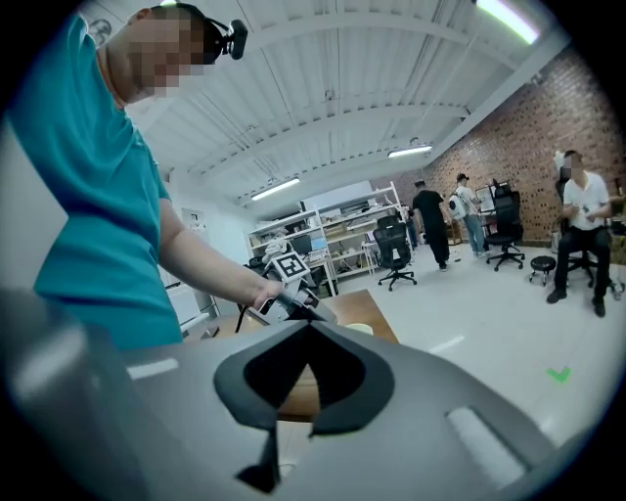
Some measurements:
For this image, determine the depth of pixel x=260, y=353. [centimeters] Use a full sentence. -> The camera depth at pixel x=260, y=353 is 6.1 centimeters.
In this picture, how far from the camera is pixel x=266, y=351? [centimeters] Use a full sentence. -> From where the picture was taken, pixel x=266, y=351 is about 6.4 centimeters away.
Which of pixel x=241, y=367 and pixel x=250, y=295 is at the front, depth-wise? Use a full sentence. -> In this photo, of pixel x=241, y=367 and pixel x=250, y=295, the one closer to the camera is pixel x=241, y=367.
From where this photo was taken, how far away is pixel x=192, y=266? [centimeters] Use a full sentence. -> The depth of pixel x=192, y=266 is 27.2 centimeters.
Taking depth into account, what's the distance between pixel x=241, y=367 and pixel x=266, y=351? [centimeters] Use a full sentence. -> Pixel x=266, y=351 lies at a distance from pixel x=241, y=367 of about 1.7 centimeters.
